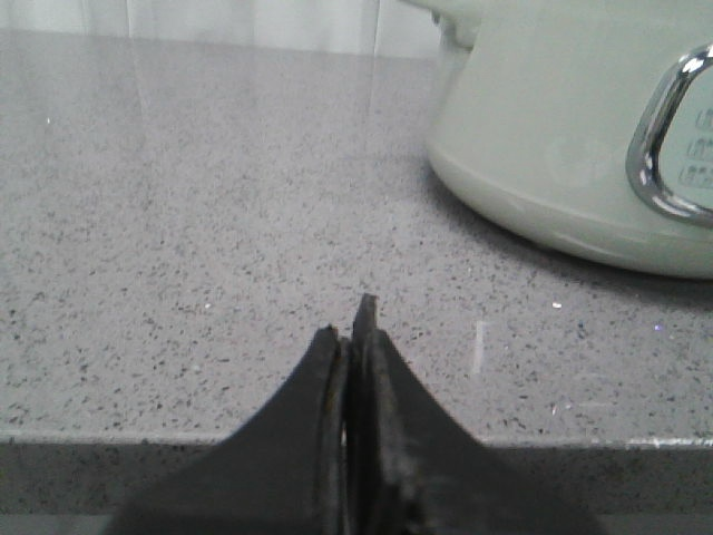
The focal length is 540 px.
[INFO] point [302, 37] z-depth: 74.0 centimeters
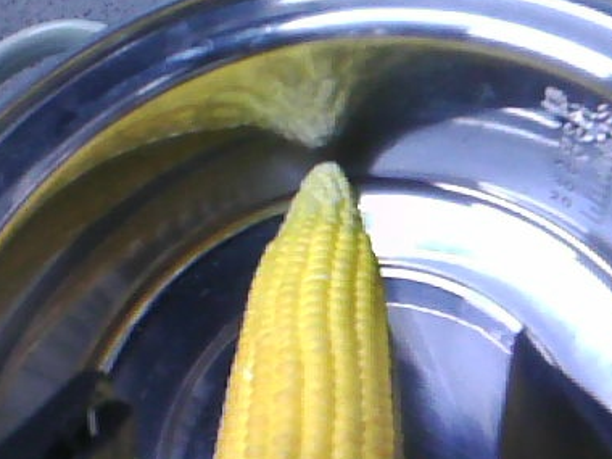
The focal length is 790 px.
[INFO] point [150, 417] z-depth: 25.0 centimeters
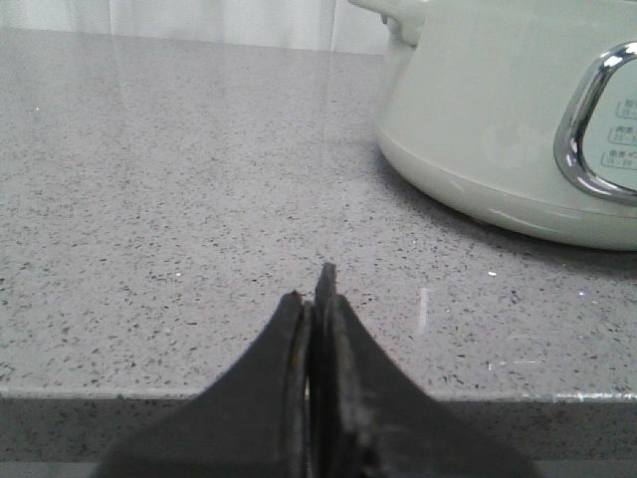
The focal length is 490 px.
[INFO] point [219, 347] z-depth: 19.5 centimeters
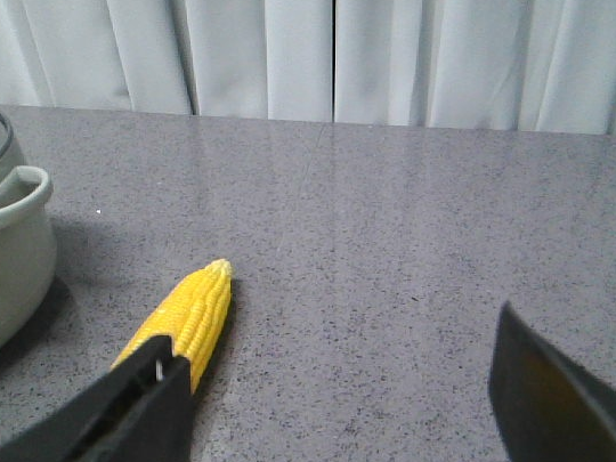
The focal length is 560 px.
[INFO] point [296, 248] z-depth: 51.7 centimeters
